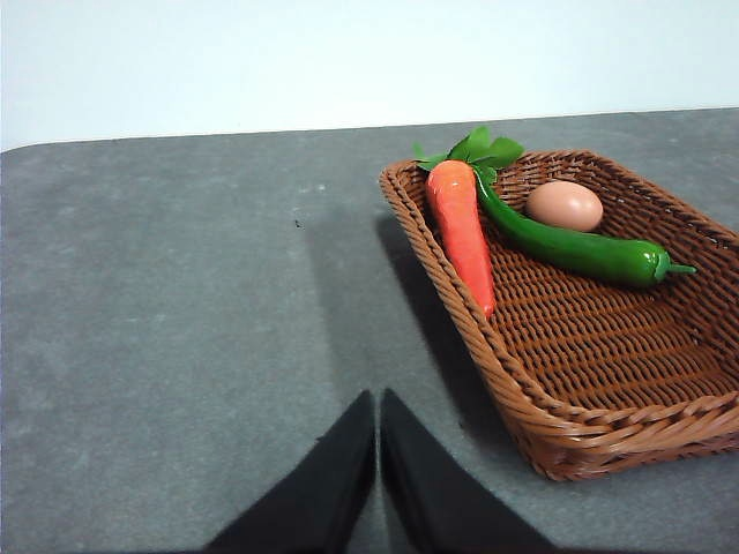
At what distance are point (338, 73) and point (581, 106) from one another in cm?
36.7

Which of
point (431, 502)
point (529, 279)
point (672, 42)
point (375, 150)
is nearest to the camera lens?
point (431, 502)

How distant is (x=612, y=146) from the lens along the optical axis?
2.182 feet

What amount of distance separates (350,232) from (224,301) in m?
0.136

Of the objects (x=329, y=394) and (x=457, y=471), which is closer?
(x=457, y=471)

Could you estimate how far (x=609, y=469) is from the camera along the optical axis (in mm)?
236

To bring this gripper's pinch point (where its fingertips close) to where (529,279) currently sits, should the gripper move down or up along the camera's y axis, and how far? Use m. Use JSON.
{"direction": "up", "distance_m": 0.028}

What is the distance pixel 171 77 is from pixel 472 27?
0.393 meters

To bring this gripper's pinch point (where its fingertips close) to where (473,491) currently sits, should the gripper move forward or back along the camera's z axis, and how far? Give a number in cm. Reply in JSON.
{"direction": "back", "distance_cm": 4.5}

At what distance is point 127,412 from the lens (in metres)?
0.283

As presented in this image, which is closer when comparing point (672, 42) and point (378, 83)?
point (378, 83)

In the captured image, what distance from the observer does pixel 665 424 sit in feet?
0.641

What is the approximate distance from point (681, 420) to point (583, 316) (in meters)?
0.144

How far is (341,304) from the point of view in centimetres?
36.9

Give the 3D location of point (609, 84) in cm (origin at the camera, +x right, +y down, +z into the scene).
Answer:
(33.9, -28.4, 77.6)

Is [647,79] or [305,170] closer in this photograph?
[305,170]

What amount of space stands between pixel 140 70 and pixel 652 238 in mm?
601

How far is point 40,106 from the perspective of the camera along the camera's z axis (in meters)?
0.644

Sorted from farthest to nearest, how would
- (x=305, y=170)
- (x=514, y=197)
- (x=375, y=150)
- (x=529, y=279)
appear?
(x=375, y=150), (x=305, y=170), (x=514, y=197), (x=529, y=279)

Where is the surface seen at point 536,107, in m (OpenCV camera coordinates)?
(0.233, -0.250, 0.775)

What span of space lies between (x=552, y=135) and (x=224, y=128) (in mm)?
439

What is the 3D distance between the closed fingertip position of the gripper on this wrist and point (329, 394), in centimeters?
17.8

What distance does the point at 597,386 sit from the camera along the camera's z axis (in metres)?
0.285

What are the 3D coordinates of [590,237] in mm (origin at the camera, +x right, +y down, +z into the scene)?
(149, -28, 369)

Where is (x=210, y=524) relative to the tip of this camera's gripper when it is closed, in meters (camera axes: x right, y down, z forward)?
(-0.073, 0.077, 0.105)

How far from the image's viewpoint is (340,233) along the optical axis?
46.0 centimetres

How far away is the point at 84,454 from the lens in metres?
0.260
